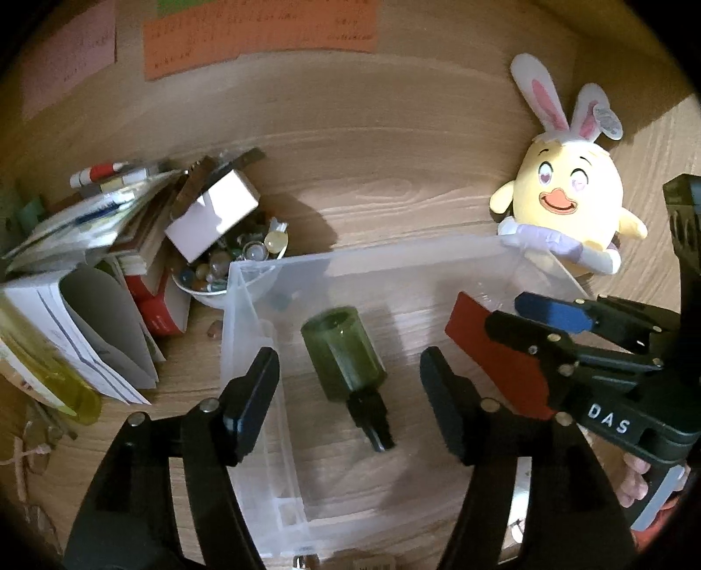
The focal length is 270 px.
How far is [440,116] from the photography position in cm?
23.9

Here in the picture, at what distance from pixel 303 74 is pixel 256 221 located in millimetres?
142

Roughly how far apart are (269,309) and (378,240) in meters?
0.180

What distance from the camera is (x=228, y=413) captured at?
0.233ft

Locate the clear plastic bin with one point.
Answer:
(246, 307)

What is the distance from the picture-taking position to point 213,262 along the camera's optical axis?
0.186 metres

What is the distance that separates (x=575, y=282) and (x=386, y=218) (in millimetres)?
219

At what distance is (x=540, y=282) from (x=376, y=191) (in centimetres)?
19.6

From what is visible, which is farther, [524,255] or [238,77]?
[524,255]

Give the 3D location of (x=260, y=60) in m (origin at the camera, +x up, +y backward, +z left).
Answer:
(0.190, -0.160, 0.076)

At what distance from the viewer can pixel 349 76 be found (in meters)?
0.191

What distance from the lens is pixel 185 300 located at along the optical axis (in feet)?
0.703

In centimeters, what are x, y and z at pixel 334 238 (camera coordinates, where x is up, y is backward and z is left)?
(5.3, -30.8, 1.9)

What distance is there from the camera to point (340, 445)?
6.11 inches

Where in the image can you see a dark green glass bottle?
(344, 353)

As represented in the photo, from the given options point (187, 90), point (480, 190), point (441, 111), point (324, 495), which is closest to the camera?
point (324, 495)

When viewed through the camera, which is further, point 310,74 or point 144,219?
point 310,74

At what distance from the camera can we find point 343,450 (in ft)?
0.502

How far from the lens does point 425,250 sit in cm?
19.0
